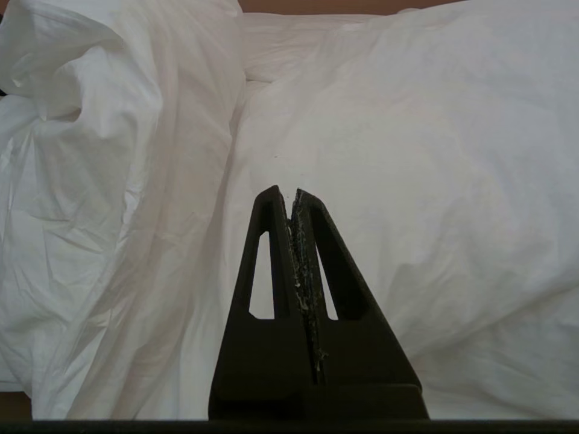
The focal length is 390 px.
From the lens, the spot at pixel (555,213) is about 14.0 in away.
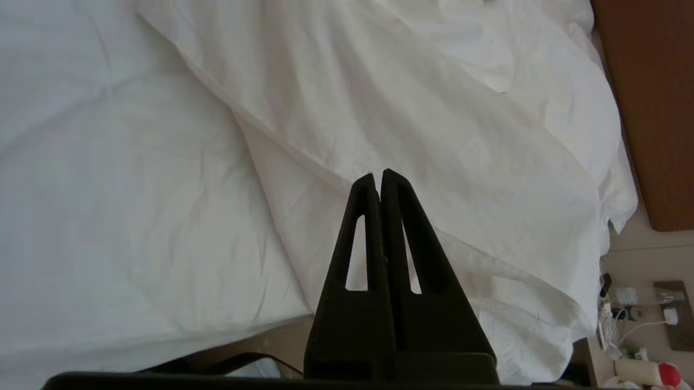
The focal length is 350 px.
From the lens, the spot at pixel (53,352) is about 9.0 in away.
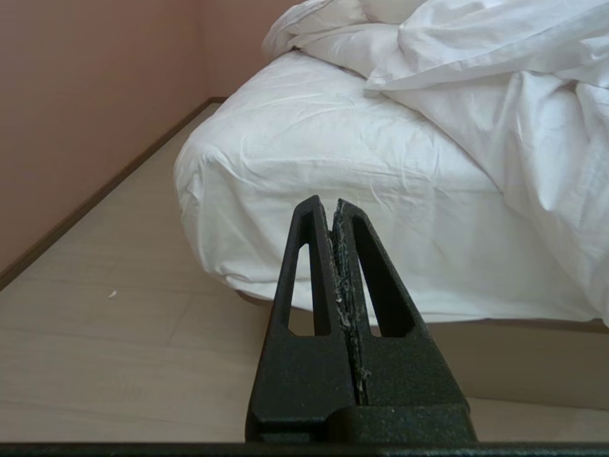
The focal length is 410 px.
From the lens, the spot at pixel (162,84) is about 82.4 in away.
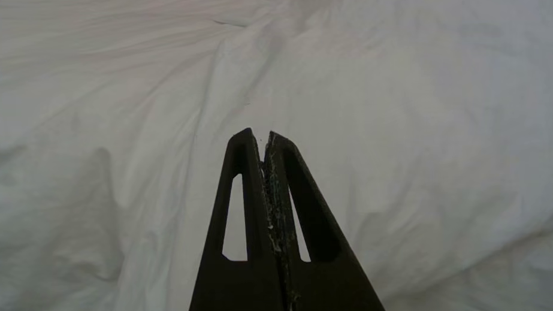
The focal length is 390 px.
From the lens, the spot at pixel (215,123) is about 14.6 in away.
